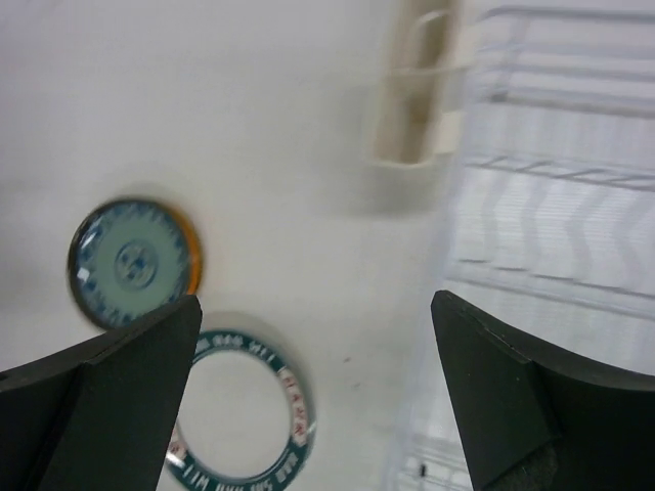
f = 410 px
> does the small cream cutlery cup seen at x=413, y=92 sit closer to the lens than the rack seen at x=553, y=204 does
yes
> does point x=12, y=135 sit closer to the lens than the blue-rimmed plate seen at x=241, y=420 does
no
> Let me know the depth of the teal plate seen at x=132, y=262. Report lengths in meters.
0.437
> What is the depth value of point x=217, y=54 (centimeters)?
44.9
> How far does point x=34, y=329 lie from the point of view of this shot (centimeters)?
50.1
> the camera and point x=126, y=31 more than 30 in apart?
no
